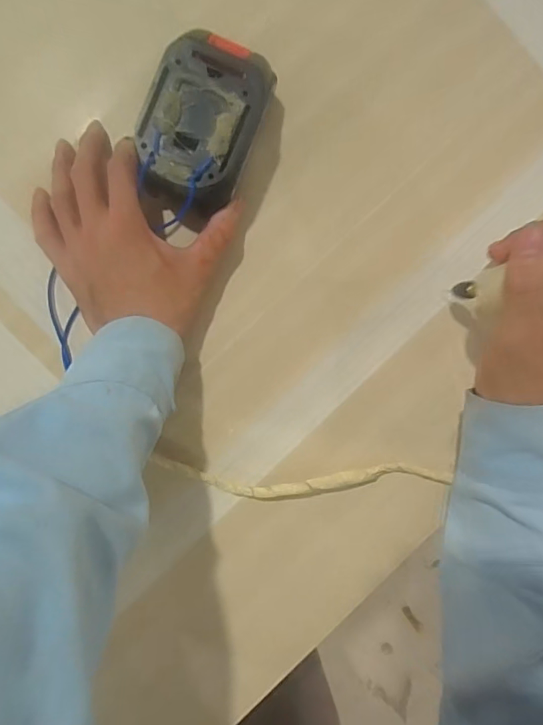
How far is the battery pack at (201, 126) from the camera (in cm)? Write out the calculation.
Edge pixels: (232, 41), (167, 202)
True size ≈ 12.3 cm
Size in the image = √((232 − 167)² + (202 − 41)²) = 174 px
Focal length ≈ 470 px
Distance from the camera = focal length × true size / size in the image = 470 × 12.3 / 174 = 33.2 cm
